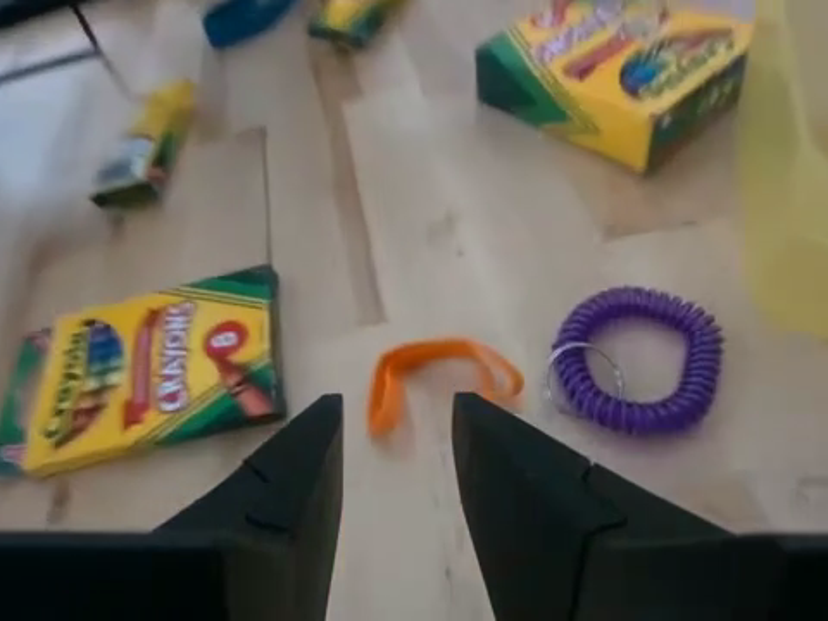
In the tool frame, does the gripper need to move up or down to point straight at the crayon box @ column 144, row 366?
down
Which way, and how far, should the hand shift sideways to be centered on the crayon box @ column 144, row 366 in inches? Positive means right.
-3.5
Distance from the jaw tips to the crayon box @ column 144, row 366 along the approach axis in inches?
3.8
